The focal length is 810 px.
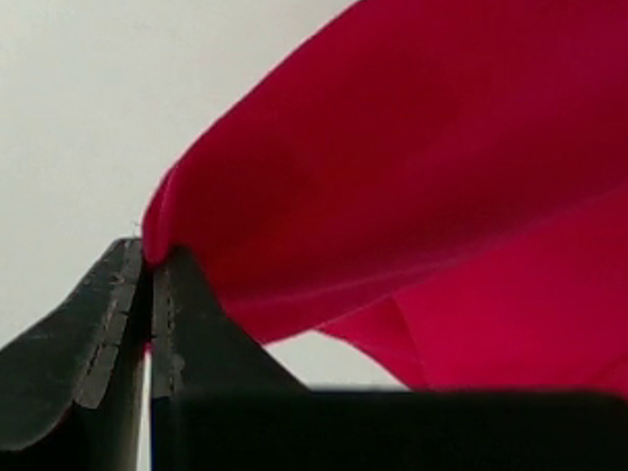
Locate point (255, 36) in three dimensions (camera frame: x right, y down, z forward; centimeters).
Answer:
(-1.9, -6.6, 26.4)

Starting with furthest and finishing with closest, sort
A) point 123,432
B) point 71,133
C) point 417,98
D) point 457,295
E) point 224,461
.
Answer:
point 71,133 → point 457,295 → point 417,98 → point 123,432 → point 224,461

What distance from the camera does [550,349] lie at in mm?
255

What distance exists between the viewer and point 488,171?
189 millimetres

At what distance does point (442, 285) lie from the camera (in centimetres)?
26.3

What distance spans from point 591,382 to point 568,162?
0.086m

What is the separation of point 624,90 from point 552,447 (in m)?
0.170

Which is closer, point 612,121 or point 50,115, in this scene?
point 612,121

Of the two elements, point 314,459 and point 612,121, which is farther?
point 612,121

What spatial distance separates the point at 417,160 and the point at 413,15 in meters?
0.038

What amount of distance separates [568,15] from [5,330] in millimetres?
334

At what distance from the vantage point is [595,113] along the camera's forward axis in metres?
0.192

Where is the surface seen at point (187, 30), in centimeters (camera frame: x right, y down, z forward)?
(-4.4, -7.1, 27.5)

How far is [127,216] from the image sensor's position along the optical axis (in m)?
0.333

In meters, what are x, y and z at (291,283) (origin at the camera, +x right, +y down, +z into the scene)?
(-0.005, 0.009, 0.167)

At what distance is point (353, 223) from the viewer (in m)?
0.174

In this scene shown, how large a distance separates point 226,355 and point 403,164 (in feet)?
0.326

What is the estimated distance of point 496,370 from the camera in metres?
0.267

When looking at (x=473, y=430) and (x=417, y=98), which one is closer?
(x=473, y=430)

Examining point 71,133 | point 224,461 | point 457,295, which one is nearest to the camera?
point 224,461

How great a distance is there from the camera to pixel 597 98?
191 millimetres

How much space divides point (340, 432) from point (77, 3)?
0.943 feet

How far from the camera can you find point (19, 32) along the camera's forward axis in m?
0.312
